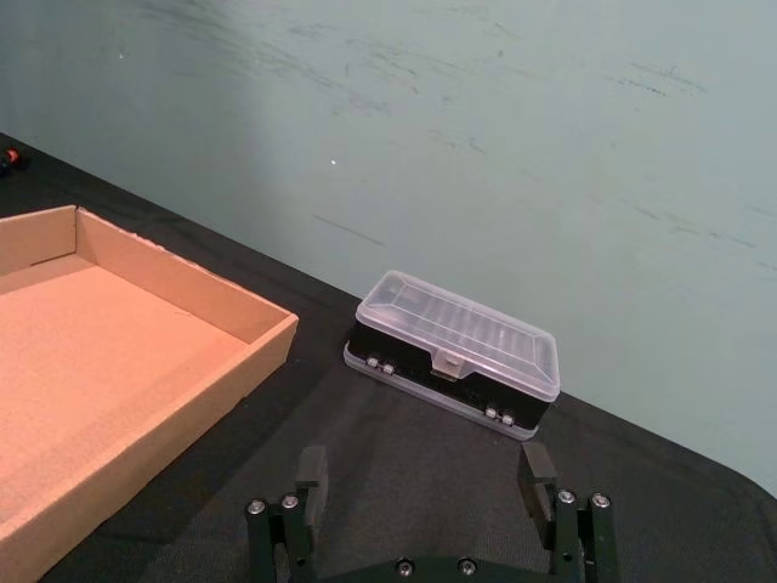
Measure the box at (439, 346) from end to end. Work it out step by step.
Actual size ≈ 15.2 cm
Edge pixels: (357, 311), (556, 396)
Apparent size = √((556 - 357)² + (396 - 311)²) = 216 px
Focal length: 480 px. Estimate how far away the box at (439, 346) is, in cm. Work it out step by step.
Depth = focal length · actual size / apparent size = 480 · 15.2 / 216 = 33.8 cm
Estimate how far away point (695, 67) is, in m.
0.521
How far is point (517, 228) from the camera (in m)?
0.650
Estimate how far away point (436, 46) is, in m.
0.606
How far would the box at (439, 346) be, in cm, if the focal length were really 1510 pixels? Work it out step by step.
Depth = focal length · actual size / apparent size = 1510 · 15.2 / 216 = 106.3 cm
